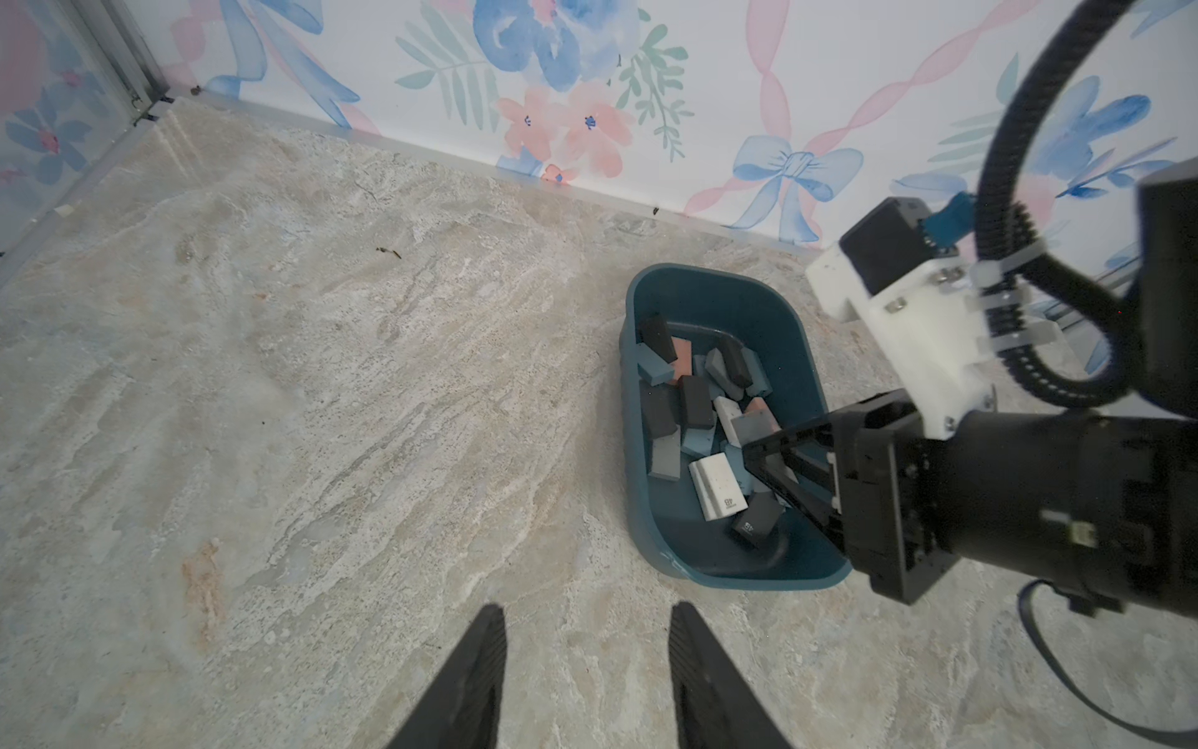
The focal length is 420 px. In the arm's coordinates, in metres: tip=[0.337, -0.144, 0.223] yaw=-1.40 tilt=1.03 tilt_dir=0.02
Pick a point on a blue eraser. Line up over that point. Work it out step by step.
Blue eraser: at (655, 370)
Spot straight below the gripper: (511, 640)
Error right in the image ≈ 0.102 m
Error up in the image ≈ 0.184 m
Image right, in the arm's axes = (cos(yaw), sin(yaw)) = (cos(-1.40), sin(-1.40)) = (0.170, -0.985)
Image up, in the arm's axes = (-sin(yaw), cos(yaw)) = (0.985, 0.170)
Move = error right · image right + error up · image up = 0.102 · (0.170, -0.985) + 0.184 · (0.985, 0.170) = (0.199, -0.069) m
Target = tip + move = (0.337, -0.144) + (0.199, -0.069) = (0.536, -0.213) m
Distance to move = √(0.199² + (-0.069)²) = 0.211 m
Already lined up (within 0.02 m)? 0.211 ≥ 0.02, so no
